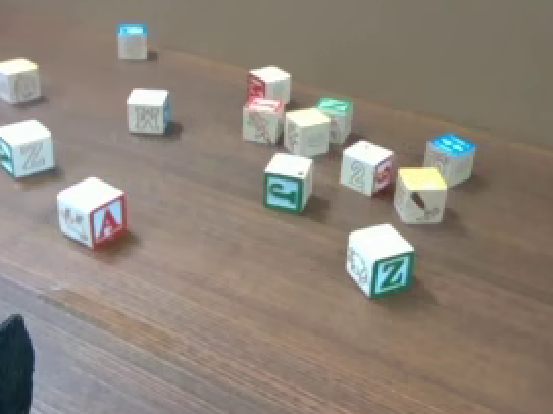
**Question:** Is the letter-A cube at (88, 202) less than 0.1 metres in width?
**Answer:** yes

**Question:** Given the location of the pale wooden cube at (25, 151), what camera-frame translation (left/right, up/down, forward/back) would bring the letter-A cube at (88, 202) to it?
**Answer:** left 0.073 metres, up 0.028 metres, forward 0.067 metres

